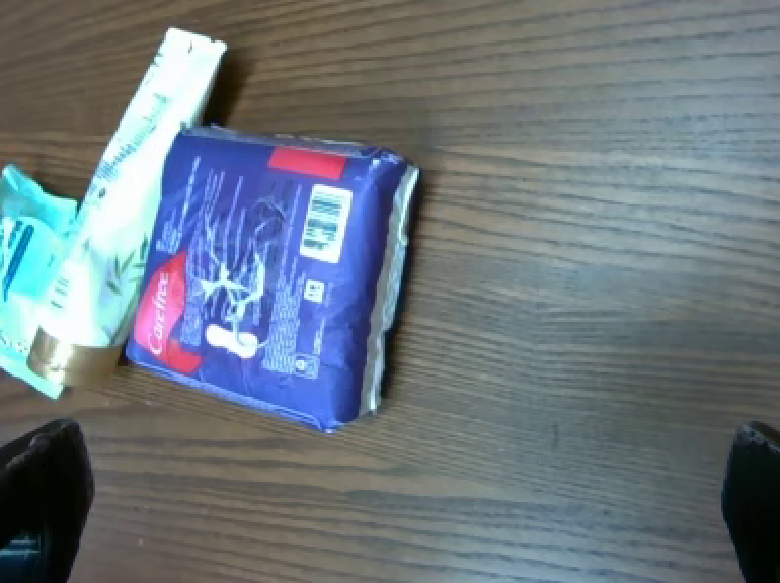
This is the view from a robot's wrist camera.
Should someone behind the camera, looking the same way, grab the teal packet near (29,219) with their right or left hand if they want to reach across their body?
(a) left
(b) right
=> b
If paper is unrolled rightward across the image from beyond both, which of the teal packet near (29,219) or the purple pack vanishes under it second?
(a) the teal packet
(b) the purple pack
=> b
